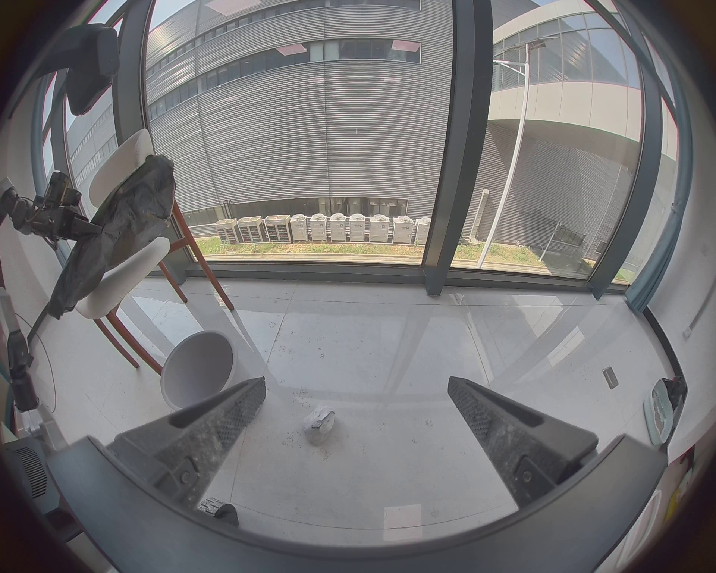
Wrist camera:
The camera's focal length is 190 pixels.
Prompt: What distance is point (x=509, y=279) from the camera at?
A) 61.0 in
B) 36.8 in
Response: B) 36.8 in

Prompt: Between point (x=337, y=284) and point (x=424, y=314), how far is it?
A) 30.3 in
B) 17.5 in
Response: B) 17.5 in

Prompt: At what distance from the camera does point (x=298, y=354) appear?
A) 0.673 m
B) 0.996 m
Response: A) 0.673 m

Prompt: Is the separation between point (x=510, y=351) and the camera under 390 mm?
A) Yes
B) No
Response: B) No

